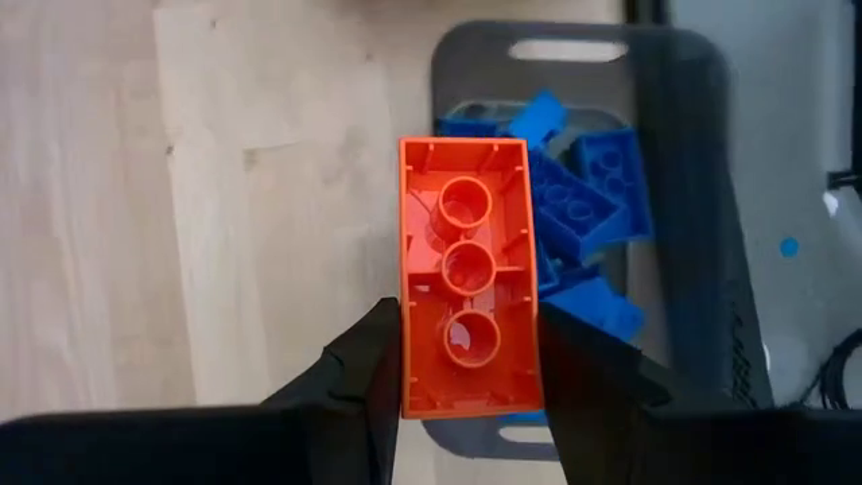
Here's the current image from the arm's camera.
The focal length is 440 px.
**If the only one of the orange block seen at 468,247 and the blue block seen at 536,125 left unmoved is the one nearest the lens, is the orange block seen at 468,247 left unmoved?**
yes

**To drag the small blue studded plastic brick seen at 579,217 toward the centre of the photo, which way should it be pulled, right or left?**
left

**A time-of-flight sensor at the camera times light round trips. Which gives the shorter round trip: the blue block seen at 536,125 or the orange block seen at 468,247?**
the orange block

